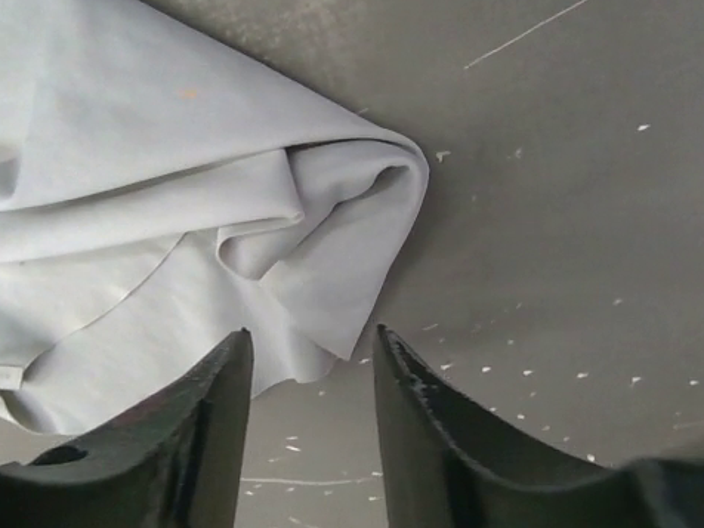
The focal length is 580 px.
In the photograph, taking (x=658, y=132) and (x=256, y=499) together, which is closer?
(x=658, y=132)

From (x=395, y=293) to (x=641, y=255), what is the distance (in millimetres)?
66

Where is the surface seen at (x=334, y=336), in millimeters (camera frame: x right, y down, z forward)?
(-5, 20, 161)

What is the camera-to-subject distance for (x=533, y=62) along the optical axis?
0.139 metres

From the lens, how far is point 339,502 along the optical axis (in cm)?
20.2

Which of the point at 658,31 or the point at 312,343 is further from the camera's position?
the point at 312,343

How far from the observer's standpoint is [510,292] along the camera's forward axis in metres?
0.163

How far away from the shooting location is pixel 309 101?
14.1 centimetres

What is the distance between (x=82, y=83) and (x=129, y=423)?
0.101 m

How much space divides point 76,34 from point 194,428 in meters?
0.115

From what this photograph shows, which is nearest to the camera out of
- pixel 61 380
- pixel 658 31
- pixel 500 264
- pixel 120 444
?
pixel 120 444

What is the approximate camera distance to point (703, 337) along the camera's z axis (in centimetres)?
16.3

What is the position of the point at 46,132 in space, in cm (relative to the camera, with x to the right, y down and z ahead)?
(-7.8, -3.4, 14.4)

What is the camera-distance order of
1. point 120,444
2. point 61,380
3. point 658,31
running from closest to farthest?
point 120,444 → point 658,31 → point 61,380

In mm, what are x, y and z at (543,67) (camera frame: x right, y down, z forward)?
(45, -47, 139)

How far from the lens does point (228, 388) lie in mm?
104

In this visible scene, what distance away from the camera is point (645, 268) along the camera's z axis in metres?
0.157

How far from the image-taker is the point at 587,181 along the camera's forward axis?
14.9cm

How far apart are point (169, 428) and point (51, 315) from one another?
0.404 feet

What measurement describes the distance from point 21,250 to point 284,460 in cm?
10.7

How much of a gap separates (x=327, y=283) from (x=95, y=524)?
0.108 meters

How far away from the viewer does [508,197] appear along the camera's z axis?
153 millimetres
